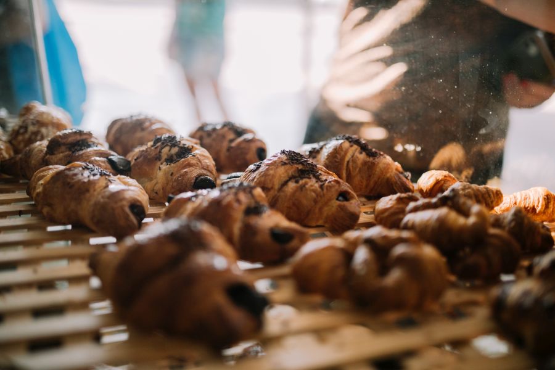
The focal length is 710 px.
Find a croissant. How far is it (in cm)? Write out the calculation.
Position in the image: (180, 283)
Edge pixels: (95, 254), (261, 314)
Apparent span = √((261 - 95)² + (314 - 254)²) = 177 px
Real span ≈ 11.5 cm
Depth = focal length × real span / apparent span = 710 × 11.5 / 177 = 46.1 cm
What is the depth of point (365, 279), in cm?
48.8
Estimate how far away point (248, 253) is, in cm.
56.3
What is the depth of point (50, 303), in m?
0.50
